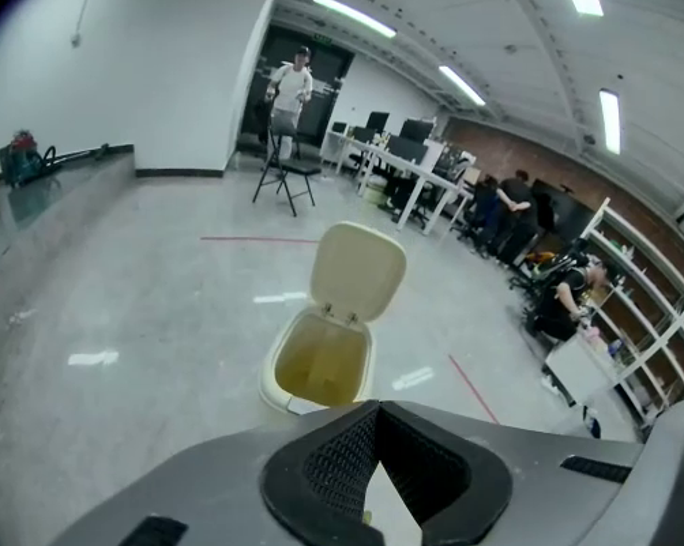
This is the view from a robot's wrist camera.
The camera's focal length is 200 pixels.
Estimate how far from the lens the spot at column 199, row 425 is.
roughly 48 centimeters
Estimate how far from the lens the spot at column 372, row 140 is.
roughly 291 centimeters
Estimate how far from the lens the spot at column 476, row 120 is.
roughly 371 centimeters
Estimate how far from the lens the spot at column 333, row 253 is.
roughly 41 centimeters
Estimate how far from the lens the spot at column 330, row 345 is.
roughly 57 centimeters
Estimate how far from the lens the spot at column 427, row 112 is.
roughly 428 centimeters
